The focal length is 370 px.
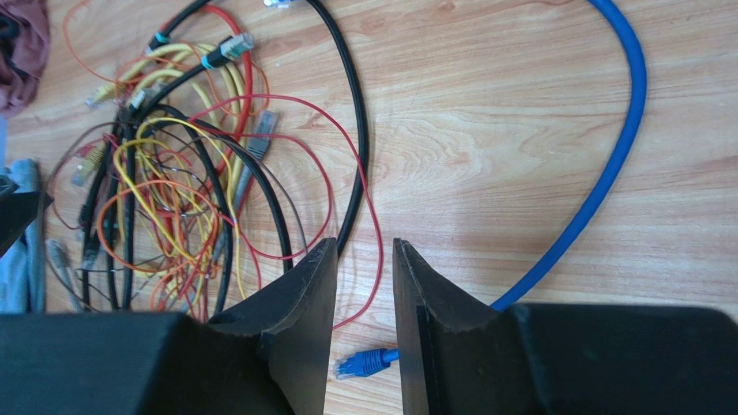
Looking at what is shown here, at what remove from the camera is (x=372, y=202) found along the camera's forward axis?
23.5cm

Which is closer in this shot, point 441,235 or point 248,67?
point 441,235

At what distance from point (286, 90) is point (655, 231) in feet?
0.783

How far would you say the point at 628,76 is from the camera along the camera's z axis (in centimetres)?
16.9

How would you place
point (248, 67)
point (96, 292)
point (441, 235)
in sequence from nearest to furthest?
point (441, 235) → point (248, 67) → point (96, 292)

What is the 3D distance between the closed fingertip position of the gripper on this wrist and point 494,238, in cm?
8.4

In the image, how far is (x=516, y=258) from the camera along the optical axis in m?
0.191

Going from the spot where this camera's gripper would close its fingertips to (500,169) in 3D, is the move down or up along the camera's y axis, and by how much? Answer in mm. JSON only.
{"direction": "up", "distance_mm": 36}

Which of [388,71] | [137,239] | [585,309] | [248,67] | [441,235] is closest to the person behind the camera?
[585,309]

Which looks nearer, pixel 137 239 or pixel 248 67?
pixel 248 67

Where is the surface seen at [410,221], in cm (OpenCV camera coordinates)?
(2.8, 0.9, 22.1)

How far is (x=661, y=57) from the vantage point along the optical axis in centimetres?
16.3

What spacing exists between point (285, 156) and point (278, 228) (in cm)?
5.5

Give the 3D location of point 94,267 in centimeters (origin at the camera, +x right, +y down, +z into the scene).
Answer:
(-29.1, 6.7, 39.7)

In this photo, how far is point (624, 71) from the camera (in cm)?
17.0

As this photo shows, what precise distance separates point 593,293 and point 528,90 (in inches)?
4.12

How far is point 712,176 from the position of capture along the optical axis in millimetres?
153

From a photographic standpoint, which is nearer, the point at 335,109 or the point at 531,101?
the point at 531,101

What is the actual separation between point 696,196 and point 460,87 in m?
0.120

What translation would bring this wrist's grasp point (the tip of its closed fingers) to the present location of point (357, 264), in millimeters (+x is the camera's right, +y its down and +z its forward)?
(-3, 20, 88)

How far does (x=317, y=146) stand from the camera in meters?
0.259

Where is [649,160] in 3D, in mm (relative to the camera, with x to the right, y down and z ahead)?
(127, -20, 164)

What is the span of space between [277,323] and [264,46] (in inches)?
10.71

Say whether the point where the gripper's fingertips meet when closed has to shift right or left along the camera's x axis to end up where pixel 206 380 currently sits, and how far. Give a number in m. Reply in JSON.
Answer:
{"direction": "left", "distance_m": 0.016}

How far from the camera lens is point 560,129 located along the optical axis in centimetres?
18.3

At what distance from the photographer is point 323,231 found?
0.253 meters

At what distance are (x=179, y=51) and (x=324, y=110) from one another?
182mm
